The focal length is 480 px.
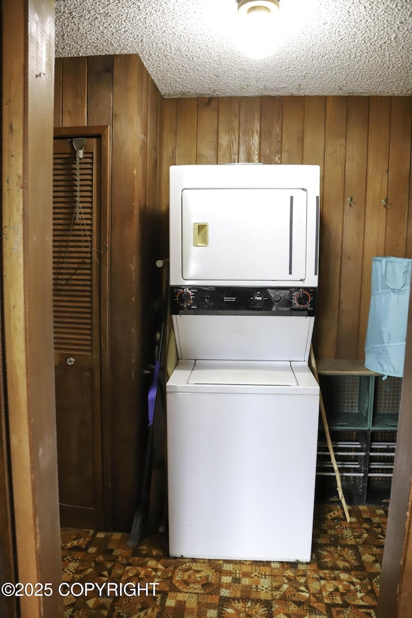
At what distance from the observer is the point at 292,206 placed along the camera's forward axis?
86.2 inches

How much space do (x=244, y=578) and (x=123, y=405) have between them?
936mm

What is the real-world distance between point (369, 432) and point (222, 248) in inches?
52.2

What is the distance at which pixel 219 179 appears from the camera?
86.6 inches

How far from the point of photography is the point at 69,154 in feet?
7.37

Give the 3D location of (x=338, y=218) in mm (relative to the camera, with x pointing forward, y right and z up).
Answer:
(2730, 749, 512)

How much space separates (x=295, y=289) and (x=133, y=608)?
1.50 meters

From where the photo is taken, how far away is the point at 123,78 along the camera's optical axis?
7.13 ft

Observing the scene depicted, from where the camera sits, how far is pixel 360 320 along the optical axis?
2.79 metres

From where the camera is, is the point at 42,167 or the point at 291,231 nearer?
the point at 42,167

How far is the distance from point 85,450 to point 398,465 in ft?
5.19

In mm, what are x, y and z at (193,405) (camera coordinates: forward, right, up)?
(2100, -55, -422)

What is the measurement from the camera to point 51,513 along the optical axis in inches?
49.4

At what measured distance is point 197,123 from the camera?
272 cm

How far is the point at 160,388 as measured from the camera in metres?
2.58

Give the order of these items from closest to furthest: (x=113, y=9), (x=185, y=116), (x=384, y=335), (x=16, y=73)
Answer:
(x=16, y=73) < (x=113, y=9) < (x=384, y=335) < (x=185, y=116)

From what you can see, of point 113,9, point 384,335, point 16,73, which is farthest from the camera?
point 384,335

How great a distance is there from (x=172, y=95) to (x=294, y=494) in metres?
2.16

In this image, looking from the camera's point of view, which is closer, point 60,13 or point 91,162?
point 60,13

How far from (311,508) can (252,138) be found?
76.2 inches

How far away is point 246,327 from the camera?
2318mm

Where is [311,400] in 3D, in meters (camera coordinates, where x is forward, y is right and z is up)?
(2.06, 0.45, -0.39)
